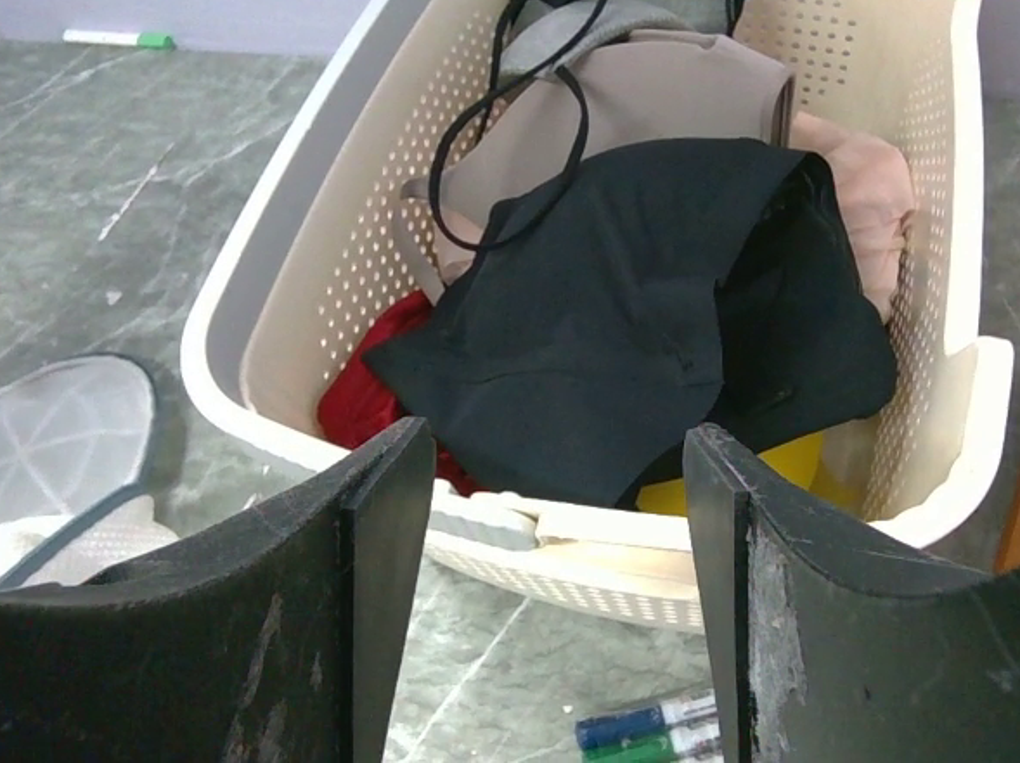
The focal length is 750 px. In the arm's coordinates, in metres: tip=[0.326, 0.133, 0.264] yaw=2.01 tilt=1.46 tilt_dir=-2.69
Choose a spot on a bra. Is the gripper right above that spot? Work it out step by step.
Bra: at (653, 312)
Going straight down, the gripper lands at: (595, 543)
Offset right in the picture ≈ 0.018 m
Offset up in the picture ≈ 0.081 m
Picture right, in the arm's axes = (cos(yaw), sin(yaw)) = (cos(2.01), sin(2.01)) = (-0.425, 0.905)
Picture up, in the arm's axes = (-sin(yaw), cos(yaw)) = (-0.905, -0.425)
Move = offset right * picture right + offset up * picture up = 0.018 * (-0.425, 0.905) + 0.081 * (-0.905, -0.425) = (-0.081, -0.018) m
Goal = tip + move = (0.326, 0.133) + (-0.081, -0.018) = (0.245, 0.115) m
Length of the move = sqrt((-0.081)^2 + (-0.018)^2) = 0.083 m
Lined up (within 0.02 m)? 0.083 >= 0.02, so no
